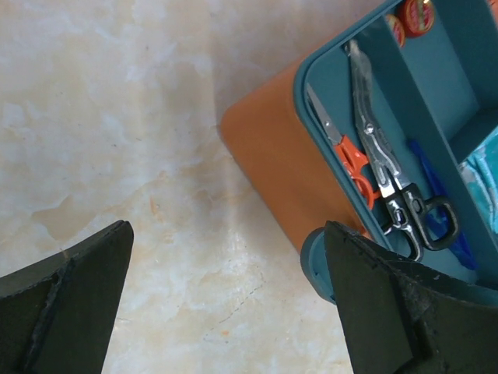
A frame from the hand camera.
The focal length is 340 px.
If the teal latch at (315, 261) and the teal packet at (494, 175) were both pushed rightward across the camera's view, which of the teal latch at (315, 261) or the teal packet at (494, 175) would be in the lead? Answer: the teal packet
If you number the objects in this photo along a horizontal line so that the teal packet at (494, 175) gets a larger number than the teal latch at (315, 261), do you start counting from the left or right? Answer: left
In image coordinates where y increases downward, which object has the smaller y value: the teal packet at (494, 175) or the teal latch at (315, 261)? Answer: the teal packet
